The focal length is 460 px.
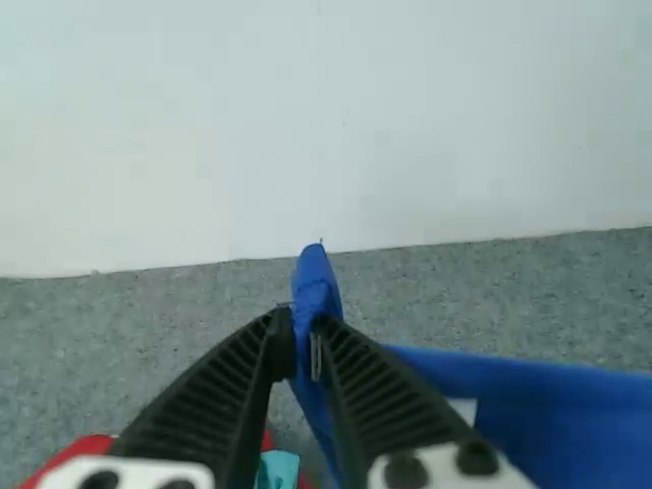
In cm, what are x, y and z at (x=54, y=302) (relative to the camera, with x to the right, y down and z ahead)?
(-32.3, 6.8, 55.4)

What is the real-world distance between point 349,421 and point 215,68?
0.405m

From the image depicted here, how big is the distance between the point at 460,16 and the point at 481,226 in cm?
25.2

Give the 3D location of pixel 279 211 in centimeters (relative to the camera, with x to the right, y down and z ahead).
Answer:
(-5.2, -3.9, 53.5)

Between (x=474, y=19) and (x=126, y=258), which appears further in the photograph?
(x=126, y=258)

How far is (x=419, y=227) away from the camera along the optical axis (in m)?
0.567

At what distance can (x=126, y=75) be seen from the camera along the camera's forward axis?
1.393 feet

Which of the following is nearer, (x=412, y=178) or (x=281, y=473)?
(x=281, y=473)

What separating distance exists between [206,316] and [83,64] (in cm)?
27.8

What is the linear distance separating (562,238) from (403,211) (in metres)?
0.212

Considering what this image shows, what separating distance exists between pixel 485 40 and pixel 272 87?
20.3cm

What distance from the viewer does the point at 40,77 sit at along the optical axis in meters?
0.419

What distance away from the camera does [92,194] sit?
0.503 meters

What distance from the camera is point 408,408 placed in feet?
0.295

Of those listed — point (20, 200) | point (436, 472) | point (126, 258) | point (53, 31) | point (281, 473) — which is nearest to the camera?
point (436, 472)

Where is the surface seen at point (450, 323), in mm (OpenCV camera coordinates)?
(136, 84, 494)

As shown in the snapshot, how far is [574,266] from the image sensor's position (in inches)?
21.52

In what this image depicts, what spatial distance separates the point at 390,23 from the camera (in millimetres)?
413

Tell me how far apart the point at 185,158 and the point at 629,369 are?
486 millimetres

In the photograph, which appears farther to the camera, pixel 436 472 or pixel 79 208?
pixel 79 208

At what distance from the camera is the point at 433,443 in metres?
0.080

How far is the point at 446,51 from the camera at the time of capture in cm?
43.1

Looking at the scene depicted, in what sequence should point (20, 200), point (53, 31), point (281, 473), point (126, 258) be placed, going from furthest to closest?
point (126, 258), point (20, 200), point (53, 31), point (281, 473)
